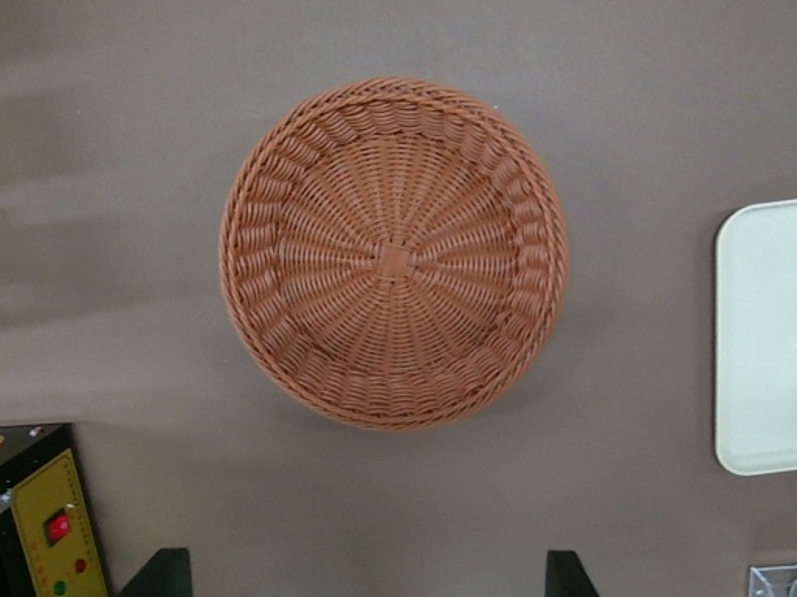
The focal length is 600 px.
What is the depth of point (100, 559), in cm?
64.4
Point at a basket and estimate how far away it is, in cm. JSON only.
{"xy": [394, 222], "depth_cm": 53.8}
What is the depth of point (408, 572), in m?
0.651
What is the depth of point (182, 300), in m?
0.573
